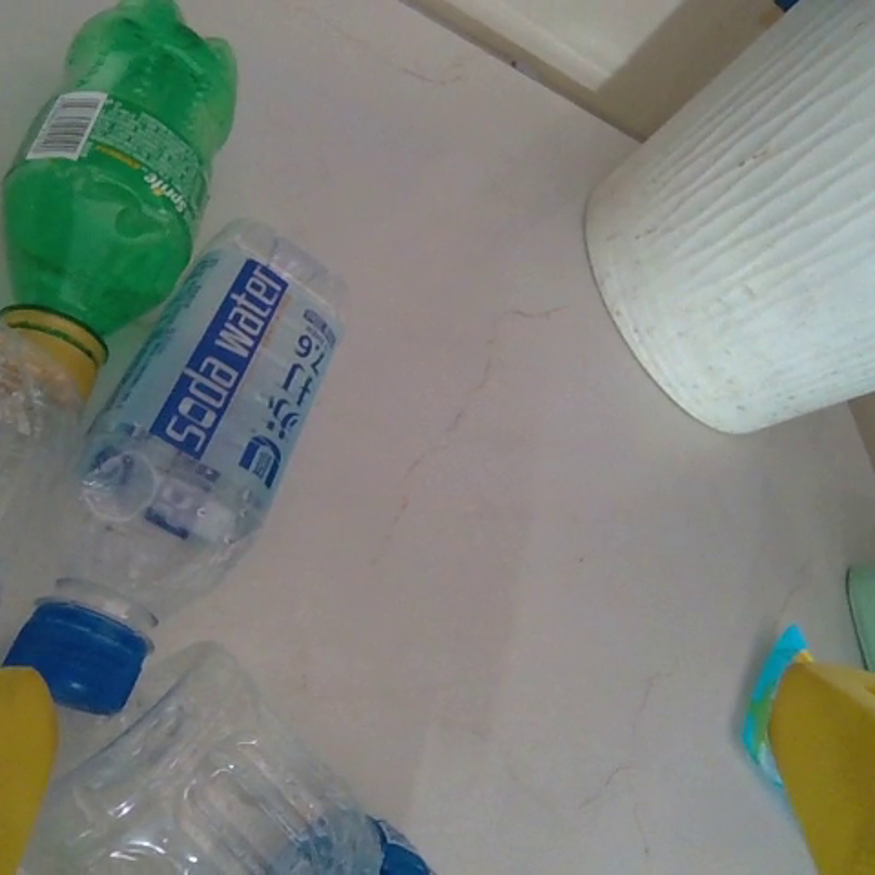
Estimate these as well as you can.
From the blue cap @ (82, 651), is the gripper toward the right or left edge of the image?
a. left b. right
b
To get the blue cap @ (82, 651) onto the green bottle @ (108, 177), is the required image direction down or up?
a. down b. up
b
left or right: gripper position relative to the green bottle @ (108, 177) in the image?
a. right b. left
a
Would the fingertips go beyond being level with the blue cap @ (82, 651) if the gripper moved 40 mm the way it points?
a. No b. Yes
a
